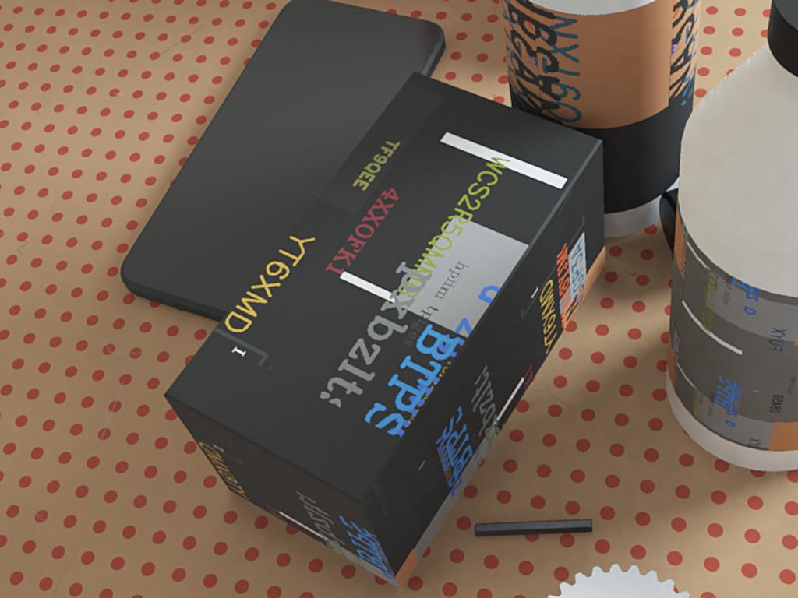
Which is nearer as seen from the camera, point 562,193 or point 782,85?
point 782,85

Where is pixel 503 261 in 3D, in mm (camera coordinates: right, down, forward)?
(31, -11, 349)

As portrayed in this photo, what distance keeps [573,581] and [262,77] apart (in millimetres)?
244

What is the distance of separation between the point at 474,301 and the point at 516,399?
67 mm

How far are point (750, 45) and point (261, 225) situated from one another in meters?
0.205

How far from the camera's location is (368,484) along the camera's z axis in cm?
31.8

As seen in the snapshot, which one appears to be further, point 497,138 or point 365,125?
point 365,125

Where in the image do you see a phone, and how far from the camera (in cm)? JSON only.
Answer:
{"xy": [274, 149], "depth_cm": 47.0}

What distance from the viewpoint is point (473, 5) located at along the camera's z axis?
0.506 meters

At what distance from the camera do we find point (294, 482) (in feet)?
1.110

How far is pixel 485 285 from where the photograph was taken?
34.6 centimetres

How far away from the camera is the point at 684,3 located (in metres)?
0.350

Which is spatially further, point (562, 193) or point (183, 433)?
point (183, 433)

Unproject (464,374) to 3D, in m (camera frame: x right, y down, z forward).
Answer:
(0.019, 0.022, 0.345)

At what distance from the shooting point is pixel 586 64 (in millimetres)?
358

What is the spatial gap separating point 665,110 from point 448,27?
0.146 m

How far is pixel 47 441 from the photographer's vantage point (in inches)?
16.70

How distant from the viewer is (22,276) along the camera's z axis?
466 millimetres
